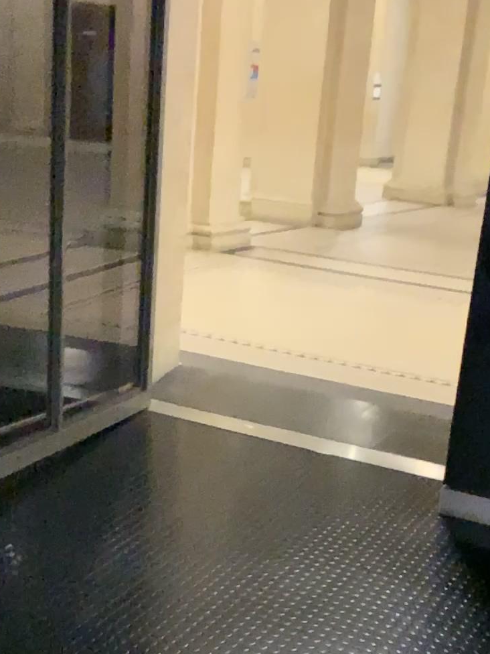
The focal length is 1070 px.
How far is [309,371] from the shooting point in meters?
4.94

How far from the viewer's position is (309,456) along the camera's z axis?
13.0ft

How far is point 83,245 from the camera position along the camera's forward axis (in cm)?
374

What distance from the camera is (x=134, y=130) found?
4076 millimetres

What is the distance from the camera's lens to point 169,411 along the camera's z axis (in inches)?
173

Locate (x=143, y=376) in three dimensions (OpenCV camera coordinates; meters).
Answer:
(-0.41, 0.20, 4.37)

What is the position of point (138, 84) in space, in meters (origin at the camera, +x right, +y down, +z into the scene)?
(-0.39, -0.89, 4.06)

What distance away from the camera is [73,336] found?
3770mm

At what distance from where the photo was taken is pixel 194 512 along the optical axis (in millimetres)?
3435

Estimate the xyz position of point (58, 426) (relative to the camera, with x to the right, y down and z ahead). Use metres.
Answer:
(-0.66, 0.35, 3.76)

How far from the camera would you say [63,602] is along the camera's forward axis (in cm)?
283

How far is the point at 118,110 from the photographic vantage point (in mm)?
3972
